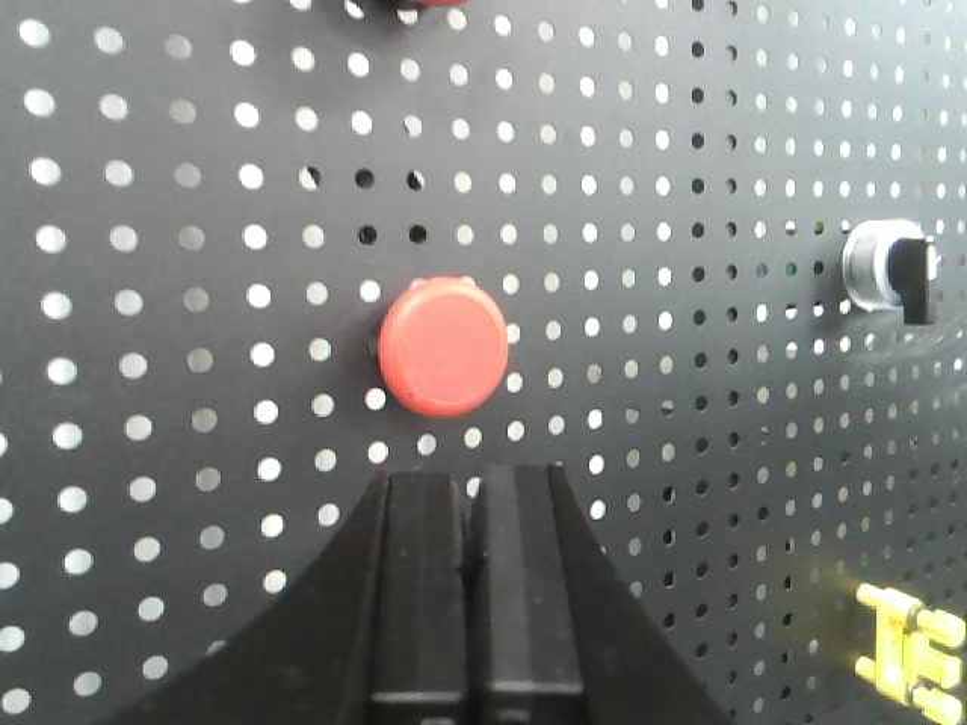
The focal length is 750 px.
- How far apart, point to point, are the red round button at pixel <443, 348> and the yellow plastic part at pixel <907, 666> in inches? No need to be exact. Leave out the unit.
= 9
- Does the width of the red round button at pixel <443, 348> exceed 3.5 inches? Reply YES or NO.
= NO.
